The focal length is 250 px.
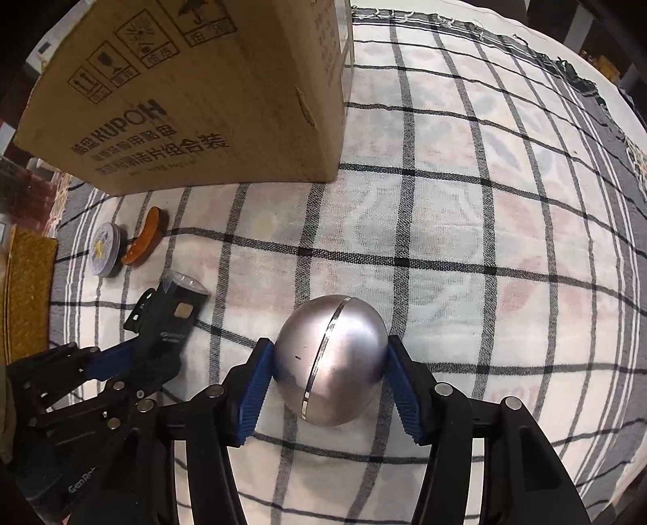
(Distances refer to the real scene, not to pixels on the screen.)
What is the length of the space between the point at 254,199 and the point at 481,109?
0.191 metres

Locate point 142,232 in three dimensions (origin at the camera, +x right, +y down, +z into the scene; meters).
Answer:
(-0.144, -0.036, 0.153)

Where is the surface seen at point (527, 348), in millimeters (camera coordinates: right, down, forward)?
(121, 42, 110)

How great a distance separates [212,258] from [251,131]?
86mm

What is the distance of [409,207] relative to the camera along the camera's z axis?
134 millimetres

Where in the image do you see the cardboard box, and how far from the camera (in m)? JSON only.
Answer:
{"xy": [194, 93], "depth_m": 0.064}

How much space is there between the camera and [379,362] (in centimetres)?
10.0

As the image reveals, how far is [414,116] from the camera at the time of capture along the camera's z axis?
0.472 feet

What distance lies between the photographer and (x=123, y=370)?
0.325ft

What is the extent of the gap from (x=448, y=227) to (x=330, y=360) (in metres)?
0.098

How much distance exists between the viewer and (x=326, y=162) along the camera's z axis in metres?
0.120

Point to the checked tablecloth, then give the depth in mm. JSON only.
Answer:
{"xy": [465, 242], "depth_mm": 126}

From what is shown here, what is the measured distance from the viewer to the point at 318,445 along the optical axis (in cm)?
12.1

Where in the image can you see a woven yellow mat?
[28,295]

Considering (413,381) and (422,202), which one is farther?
(422,202)

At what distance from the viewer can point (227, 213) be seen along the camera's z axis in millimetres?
152

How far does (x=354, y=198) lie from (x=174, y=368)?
0.500 ft

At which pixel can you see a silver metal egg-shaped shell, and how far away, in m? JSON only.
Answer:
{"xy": [329, 359], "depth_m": 0.098}

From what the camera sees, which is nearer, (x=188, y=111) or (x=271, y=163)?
(x=188, y=111)

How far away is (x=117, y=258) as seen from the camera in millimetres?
166
